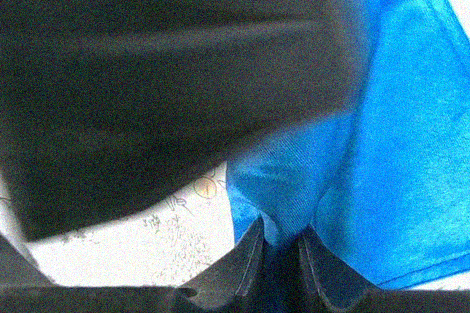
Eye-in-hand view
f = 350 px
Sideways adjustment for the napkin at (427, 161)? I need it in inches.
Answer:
Seen from the wrist camera, the napkin at (427, 161) is offset from the fingertips by 2.1 in to the right.
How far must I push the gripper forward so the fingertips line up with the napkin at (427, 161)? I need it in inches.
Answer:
Depth-wise, along the approach, the napkin at (427, 161) lies in front of the fingers by 0.3 in.
